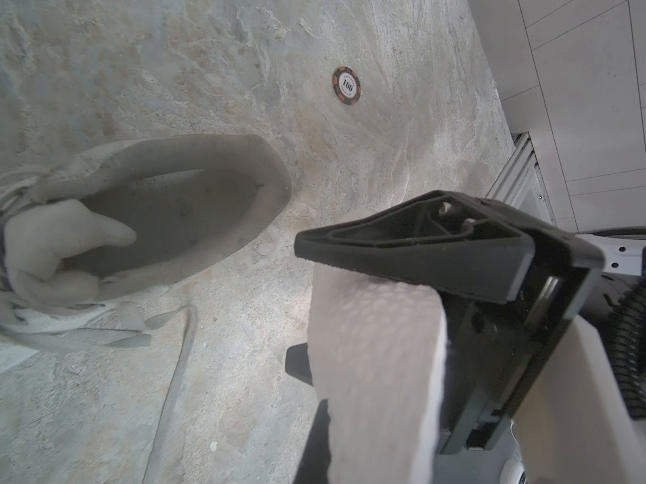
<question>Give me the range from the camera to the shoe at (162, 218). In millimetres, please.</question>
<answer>240 millimeters.</answer>
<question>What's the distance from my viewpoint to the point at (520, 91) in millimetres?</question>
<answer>538 millimeters.</answer>
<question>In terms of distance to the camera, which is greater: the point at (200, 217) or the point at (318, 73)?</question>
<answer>The point at (318, 73).</answer>
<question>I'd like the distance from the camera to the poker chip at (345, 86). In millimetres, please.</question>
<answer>340 millimeters.</answer>
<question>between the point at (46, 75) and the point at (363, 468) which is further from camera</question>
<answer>The point at (46, 75).</answer>
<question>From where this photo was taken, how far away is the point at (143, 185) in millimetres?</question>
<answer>234 millimeters.</answer>
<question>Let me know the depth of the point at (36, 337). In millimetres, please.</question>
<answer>159 millimeters.</answer>
